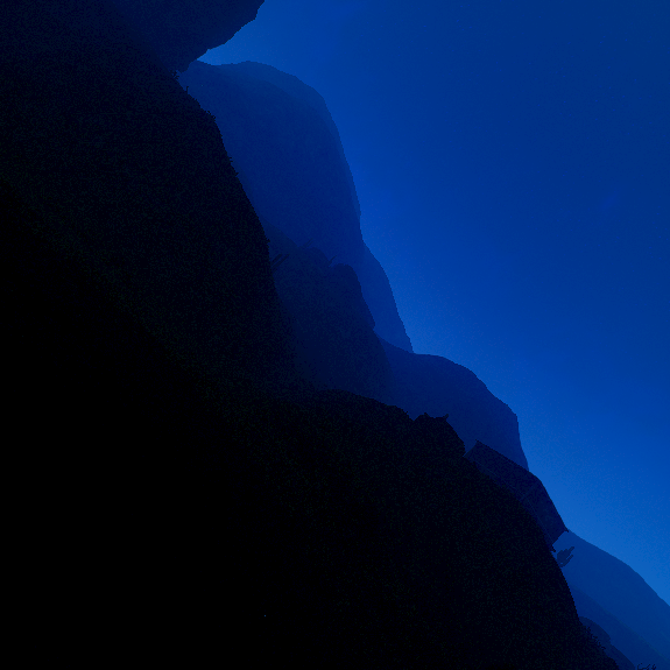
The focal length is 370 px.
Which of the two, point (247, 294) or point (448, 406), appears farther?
point (448, 406)

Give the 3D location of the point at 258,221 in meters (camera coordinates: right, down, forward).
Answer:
(-6.43, -9.31, 30.95)

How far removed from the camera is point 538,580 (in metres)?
20.6

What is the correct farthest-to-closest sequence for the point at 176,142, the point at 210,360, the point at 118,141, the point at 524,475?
the point at 524,475
the point at 176,142
the point at 118,141
the point at 210,360

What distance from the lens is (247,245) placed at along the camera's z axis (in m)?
28.6

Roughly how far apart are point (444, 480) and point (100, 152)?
93.6ft

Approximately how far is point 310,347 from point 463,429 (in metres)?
38.9

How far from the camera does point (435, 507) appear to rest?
2102 cm

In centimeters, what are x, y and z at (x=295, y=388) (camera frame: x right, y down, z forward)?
(-373, 504, 3436)

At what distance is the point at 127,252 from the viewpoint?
20499 millimetres

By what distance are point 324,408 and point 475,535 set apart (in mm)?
11988

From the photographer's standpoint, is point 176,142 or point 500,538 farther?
point 176,142

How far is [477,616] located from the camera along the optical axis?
17556mm

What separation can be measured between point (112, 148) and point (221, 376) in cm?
1560

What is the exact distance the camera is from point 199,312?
23685 mm

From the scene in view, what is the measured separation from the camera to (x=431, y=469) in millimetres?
23724

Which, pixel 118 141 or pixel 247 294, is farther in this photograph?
pixel 247 294

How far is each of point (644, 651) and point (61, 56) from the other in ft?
379

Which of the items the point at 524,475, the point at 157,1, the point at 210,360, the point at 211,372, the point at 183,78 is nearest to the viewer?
the point at 211,372

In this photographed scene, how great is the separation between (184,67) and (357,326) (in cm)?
4507

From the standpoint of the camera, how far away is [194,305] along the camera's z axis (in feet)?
76.8

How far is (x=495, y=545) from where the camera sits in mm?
21074

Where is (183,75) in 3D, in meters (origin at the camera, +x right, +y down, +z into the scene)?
(-31.87, -54.29, 78.38)
